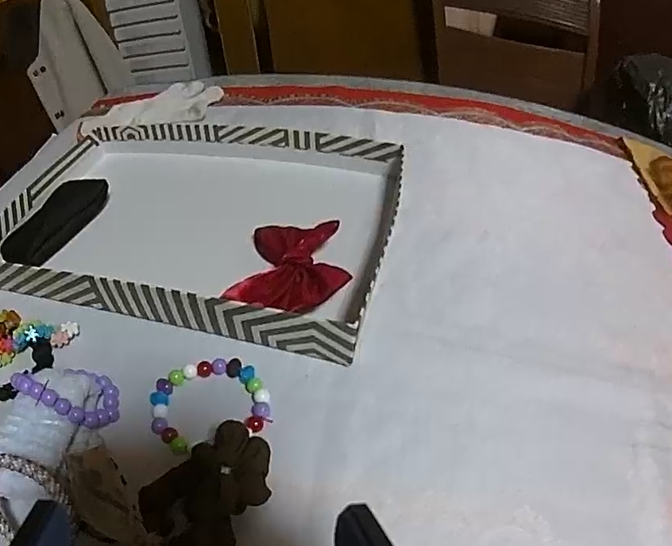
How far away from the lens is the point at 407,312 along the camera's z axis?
33.1cm

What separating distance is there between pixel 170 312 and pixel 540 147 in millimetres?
472

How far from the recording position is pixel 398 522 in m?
0.22

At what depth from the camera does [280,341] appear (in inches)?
11.53

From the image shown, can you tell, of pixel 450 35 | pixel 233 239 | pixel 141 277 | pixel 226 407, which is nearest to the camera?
pixel 226 407

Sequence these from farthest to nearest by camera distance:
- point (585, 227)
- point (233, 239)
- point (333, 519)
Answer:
1. point (585, 227)
2. point (233, 239)
3. point (333, 519)

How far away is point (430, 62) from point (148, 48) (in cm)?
68.0

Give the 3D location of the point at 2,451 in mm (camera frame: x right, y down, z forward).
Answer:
(-170, 88, 195)

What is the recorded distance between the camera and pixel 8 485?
18.7cm

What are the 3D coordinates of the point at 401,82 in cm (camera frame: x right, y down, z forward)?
(10.8, -27.7, 66.9)

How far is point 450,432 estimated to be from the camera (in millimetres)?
264

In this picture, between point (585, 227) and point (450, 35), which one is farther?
point (450, 35)

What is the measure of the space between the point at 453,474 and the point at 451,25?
0.91 meters

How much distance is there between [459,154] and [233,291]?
0.31 meters

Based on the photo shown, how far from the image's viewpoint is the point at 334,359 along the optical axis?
0.29 m

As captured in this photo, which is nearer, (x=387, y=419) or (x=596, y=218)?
(x=387, y=419)

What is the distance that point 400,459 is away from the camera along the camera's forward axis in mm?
249

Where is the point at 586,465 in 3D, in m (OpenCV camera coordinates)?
(0.159, 0.101, 0.252)

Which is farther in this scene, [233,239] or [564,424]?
[233,239]

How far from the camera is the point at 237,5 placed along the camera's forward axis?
1.03m

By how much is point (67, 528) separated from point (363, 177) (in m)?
0.40

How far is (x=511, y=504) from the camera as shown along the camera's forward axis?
0.764 feet

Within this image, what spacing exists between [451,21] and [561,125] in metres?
0.42
